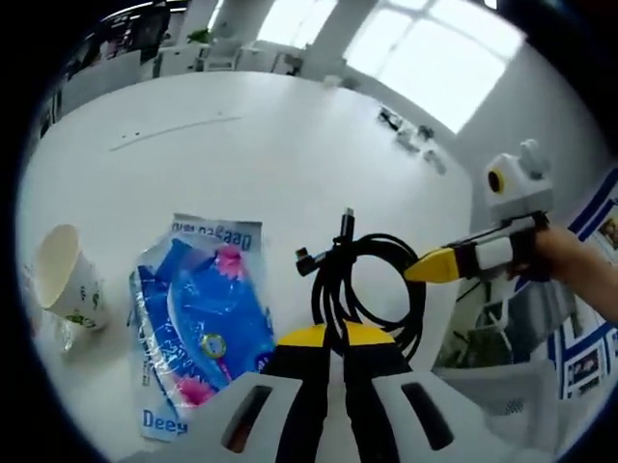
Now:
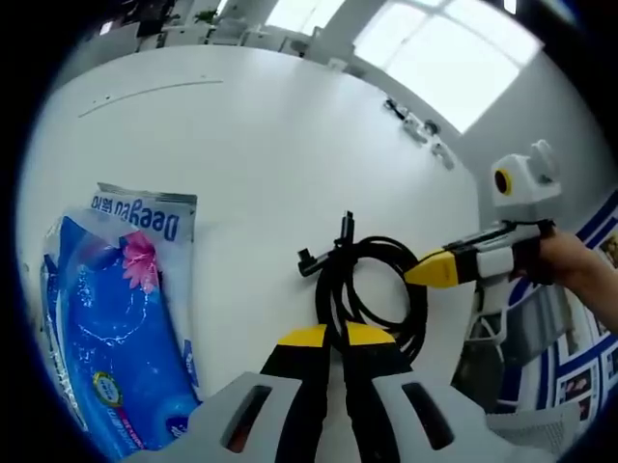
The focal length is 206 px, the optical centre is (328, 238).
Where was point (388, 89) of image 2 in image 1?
[382, 98]
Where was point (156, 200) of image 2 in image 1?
[234, 225]
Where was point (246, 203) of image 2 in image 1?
[288, 223]
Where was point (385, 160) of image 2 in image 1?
[382, 177]
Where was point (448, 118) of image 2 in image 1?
[441, 120]
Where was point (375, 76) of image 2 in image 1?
[368, 87]
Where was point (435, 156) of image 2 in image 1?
[428, 163]
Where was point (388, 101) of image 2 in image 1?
[382, 113]
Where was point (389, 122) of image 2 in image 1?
[383, 134]
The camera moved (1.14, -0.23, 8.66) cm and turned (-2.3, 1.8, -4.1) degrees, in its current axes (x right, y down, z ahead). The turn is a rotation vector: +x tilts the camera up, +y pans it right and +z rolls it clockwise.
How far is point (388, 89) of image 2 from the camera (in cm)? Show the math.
Same point in image 1: (382, 98)
Lens distortion: too large to triangulate
Estimated depth ≈ 173.3 cm
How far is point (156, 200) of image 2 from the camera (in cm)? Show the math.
Same point in image 1: (234, 225)
Lens distortion: too large to triangulate
Estimated depth ≈ 9.1 cm
